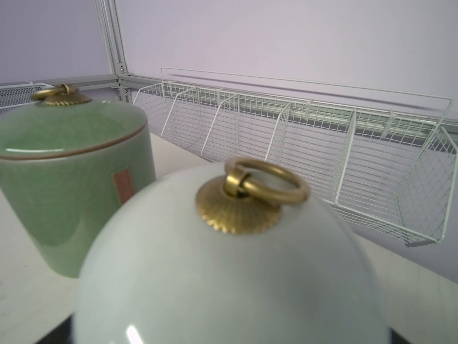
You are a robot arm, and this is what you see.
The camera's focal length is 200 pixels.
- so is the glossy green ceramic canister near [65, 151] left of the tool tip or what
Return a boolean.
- true
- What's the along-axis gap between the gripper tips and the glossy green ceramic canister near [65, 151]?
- approximately 0.015 meters
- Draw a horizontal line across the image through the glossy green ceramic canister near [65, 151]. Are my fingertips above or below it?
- below
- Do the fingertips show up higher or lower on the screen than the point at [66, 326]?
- higher
